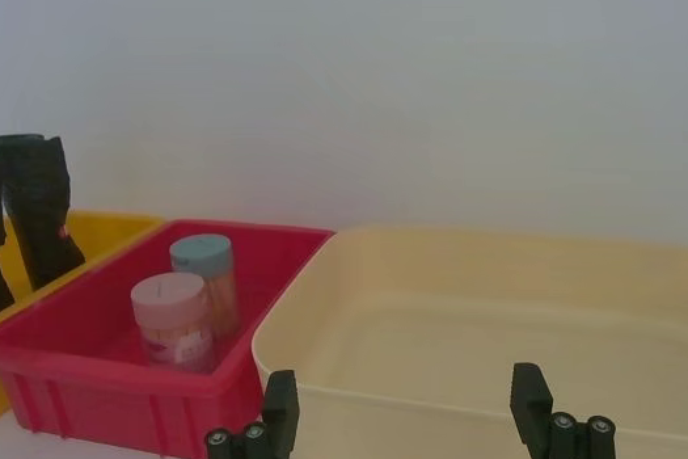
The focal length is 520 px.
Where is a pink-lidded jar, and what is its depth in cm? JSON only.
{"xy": [172, 306], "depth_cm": 34.8}
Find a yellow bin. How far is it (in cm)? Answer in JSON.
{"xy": [101, 234], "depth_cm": 54.3}
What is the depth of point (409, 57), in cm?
47.2
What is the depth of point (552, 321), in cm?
47.9
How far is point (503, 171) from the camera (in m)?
0.497
